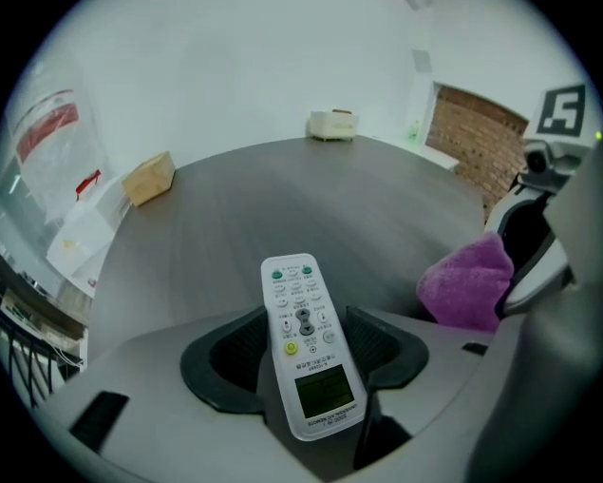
Checking the spot at pixel (284, 245) against the white remote control at pixel (303, 308), the one with less depth is the white remote control at pixel (303, 308).
From where the picture was taken, the spot at pixel (297, 188) is about twenty-five centimetres away.
The actual distance between the white remote control at pixel (303, 308) and the spot at pixel (257, 112) is close to seventy centimetres.
A string stretched from the spot at pixel (284, 245) to the spot at pixel (419, 256) would measure sixteen centimetres.
In camera coordinates, the spot at pixel (325, 116) has a depth of forty-seven centimetres.
The photo places the spot at pixel (282, 188) at a depth of twenty-five centimetres.
